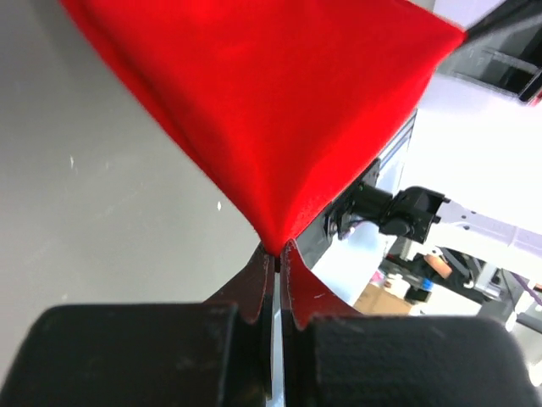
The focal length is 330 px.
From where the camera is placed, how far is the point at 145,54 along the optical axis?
0.449 feet

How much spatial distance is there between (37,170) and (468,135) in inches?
31.54

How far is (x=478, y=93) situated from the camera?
67.2 centimetres

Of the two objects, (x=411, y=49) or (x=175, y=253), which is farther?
(x=175, y=253)

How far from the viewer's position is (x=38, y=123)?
164 mm

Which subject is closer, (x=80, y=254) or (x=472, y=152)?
(x=80, y=254)

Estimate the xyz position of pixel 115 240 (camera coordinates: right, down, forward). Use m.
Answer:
(-0.112, 0.025, 0.230)

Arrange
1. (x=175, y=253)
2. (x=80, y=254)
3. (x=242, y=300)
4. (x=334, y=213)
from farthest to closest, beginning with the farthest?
(x=334, y=213) > (x=175, y=253) > (x=80, y=254) > (x=242, y=300)

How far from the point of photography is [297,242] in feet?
1.602

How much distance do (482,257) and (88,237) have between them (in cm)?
52.3

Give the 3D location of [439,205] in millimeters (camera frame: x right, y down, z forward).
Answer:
(267, 3, 535)

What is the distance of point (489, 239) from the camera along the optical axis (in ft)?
1.563

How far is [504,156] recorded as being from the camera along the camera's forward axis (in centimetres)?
70.7

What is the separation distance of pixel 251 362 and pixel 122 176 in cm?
19.3

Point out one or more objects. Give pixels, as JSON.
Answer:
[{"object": "red cloth", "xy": [279, 111]}]

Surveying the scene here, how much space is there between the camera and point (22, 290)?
19.1cm

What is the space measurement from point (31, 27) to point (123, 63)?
0.050 meters

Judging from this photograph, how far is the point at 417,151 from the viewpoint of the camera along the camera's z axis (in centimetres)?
83.4
